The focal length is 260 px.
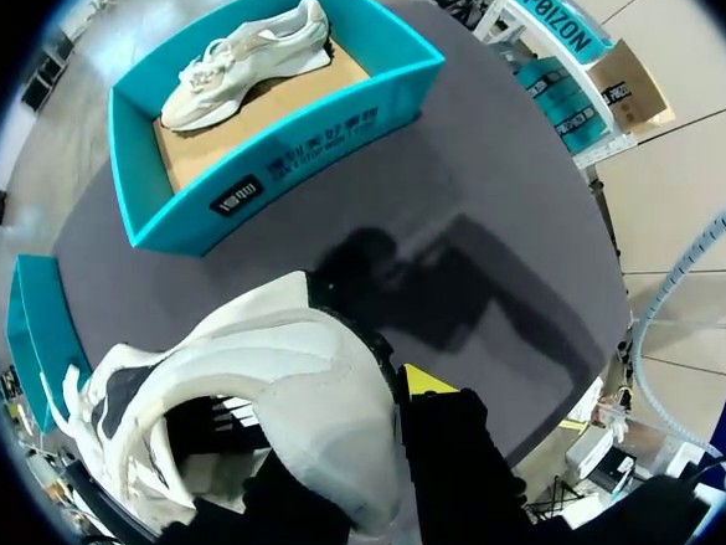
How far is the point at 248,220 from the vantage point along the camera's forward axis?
319 millimetres

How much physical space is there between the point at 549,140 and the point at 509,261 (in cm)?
28.4

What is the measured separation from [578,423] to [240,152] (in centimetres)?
241.4

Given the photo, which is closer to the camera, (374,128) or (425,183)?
(374,128)

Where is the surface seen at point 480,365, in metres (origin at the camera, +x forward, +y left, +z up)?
(0.347, -0.175, -0.142)

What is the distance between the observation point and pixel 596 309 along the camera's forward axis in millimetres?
378

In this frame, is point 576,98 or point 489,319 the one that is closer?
point 489,319

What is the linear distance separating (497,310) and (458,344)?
3.11 inches

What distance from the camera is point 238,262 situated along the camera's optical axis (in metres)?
0.317

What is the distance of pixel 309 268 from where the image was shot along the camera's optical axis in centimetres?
32.6

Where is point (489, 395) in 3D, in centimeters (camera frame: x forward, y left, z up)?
(34.8, -19.8, -19.8)

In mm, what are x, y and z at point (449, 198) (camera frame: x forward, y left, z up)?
(346, -122, 106)

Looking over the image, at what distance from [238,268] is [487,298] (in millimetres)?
348

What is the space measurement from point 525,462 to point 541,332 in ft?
5.532

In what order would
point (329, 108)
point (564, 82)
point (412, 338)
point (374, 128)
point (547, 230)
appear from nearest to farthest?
point (329, 108)
point (374, 128)
point (412, 338)
point (547, 230)
point (564, 82)

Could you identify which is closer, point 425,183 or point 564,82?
point 425,183

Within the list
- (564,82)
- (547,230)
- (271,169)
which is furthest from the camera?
(564,82)

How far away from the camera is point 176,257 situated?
0.307 m

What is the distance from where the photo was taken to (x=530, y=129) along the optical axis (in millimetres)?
366

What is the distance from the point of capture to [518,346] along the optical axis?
0.354 metres

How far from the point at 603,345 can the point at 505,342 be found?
0.322 metres

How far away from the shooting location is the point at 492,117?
35.7 cm

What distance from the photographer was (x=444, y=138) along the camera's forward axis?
0.347 metres
